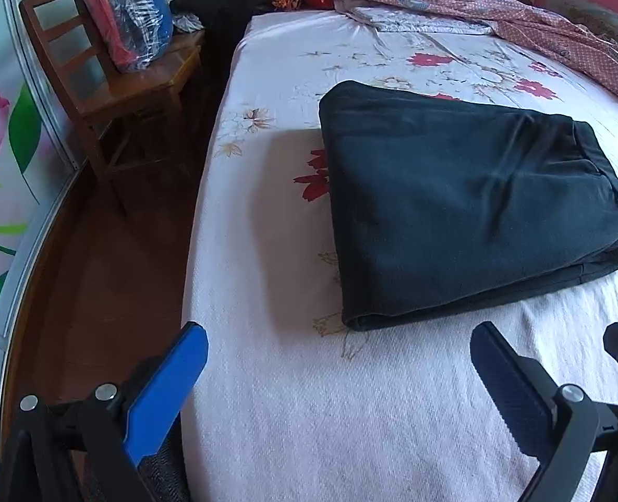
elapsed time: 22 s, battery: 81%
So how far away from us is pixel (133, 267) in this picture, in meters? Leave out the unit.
1.036

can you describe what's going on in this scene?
a dark folded garment is lying on a bed covered with a pale floral sheet, with gripper fingers reaching in from the bottom of the view. a wooden chair with a plastic-wrapped bundle on it stands to the left, and some patterned bedding is bunched up at the far end of the bed.

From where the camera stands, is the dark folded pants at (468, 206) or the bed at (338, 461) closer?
bed

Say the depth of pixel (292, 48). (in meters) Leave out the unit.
0.650

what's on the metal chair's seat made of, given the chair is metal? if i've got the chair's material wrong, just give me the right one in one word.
wood

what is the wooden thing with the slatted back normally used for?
it's normally used for sitting on.

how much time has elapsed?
22 s

